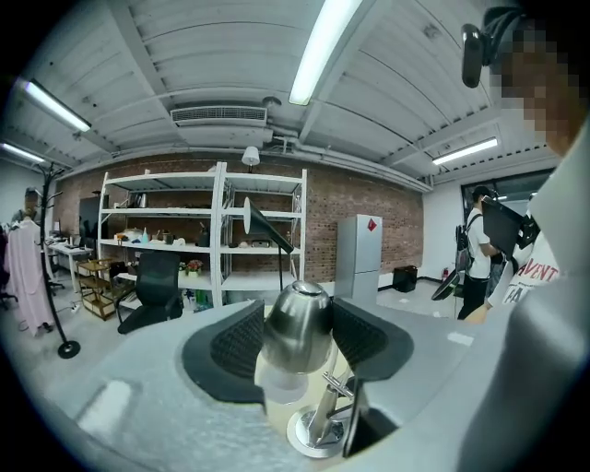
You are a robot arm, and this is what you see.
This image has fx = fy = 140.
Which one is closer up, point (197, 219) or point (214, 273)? point (214, 273)
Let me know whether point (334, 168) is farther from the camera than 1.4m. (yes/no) yes
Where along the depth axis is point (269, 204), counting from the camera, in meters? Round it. 2.1
